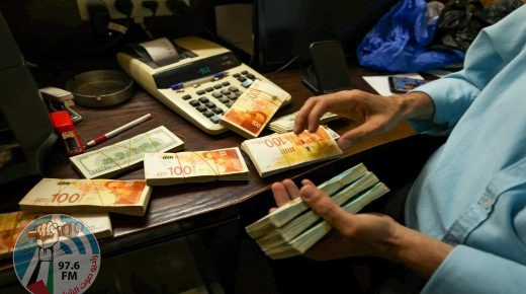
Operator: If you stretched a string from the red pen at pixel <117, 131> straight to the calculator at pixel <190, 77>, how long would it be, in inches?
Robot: Approx. 5.9 inches.
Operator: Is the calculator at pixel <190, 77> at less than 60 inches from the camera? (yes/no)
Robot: Yes.
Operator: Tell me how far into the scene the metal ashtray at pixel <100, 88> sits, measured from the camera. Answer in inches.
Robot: Approx. 29.9 inches.
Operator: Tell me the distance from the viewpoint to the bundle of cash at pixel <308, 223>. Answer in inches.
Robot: Approx. 21.7 inches.
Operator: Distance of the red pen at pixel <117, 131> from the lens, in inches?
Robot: Approx. 26.0 inches.
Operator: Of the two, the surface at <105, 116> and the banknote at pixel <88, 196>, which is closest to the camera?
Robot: The banknote at pixel <88, 196>.
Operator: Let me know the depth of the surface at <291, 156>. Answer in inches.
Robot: Approx. 24.6 inches.
